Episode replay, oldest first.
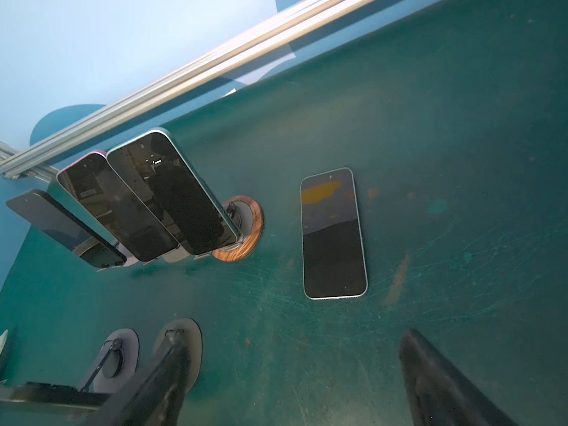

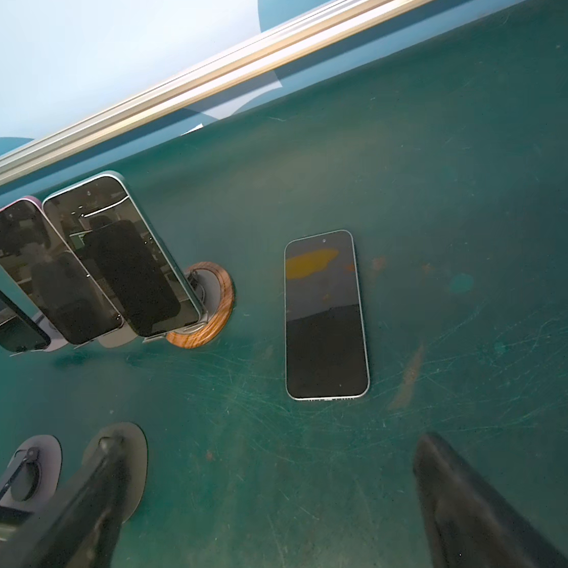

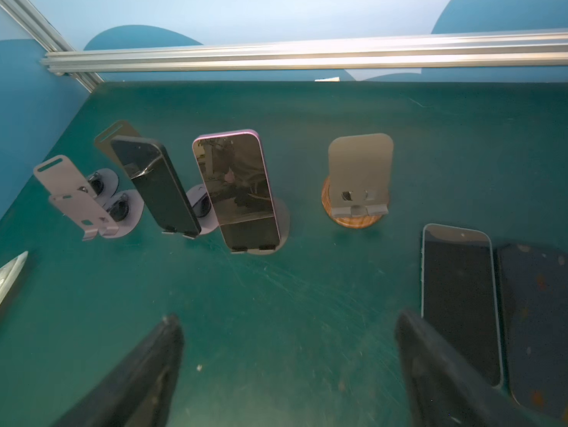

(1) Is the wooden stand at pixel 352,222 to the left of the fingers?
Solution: No.
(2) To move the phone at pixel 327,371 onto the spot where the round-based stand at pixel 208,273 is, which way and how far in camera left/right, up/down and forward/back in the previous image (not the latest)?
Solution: 11.6 centimeters to the left, 7.2 centimeters up, 9.8 centimeters forward.
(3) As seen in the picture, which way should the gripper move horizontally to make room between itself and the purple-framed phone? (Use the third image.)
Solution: Right.
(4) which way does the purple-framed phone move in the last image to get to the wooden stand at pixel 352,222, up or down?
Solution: Down.
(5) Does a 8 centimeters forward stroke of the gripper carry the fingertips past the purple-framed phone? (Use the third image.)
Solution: No.
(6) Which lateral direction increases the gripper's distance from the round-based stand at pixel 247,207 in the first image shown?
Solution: Right.
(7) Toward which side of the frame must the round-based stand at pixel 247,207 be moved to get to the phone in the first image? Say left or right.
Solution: Right.
